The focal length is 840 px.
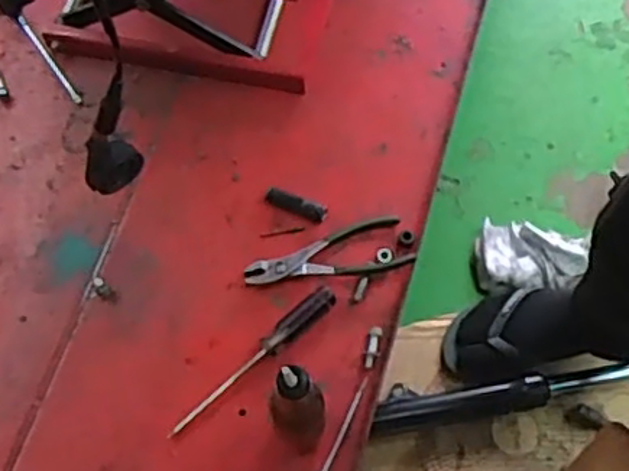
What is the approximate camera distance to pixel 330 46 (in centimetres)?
114.0

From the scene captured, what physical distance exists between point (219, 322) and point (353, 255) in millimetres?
178

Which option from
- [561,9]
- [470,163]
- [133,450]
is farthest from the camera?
[561,9]

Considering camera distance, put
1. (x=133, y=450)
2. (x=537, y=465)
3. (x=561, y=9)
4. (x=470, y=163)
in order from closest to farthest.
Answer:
(x=133, y=450) < (x=537, y=465) < (x=470, y=163) < (x=561, y=9)

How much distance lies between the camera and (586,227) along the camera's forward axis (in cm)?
116.0

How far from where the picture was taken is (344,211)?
1.031 m

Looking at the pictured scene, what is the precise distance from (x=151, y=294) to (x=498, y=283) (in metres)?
0.459

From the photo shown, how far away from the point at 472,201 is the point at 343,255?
0.285 m

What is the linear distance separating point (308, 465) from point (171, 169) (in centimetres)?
41.0

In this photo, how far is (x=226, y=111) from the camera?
1.103m

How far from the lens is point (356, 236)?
101.4 centimetres

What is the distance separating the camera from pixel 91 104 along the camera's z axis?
1.116 metres

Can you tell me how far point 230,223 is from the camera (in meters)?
1.042

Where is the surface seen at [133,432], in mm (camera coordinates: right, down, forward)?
(-204, 223, 944)

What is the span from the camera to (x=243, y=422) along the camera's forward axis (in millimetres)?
932

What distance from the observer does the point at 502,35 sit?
1.326m

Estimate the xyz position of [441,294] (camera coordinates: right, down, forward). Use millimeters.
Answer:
(173, 80, 1144)

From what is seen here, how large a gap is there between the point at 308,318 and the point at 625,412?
0.443m

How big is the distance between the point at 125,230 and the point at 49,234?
3.83 inches

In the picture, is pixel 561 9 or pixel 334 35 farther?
pixel 561 9

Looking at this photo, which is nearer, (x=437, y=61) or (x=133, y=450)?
(x=133, y=450)

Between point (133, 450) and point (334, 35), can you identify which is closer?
point (133, 450)

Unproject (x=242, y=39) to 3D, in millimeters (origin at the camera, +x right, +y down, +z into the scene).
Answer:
(-95, -257, 1098)
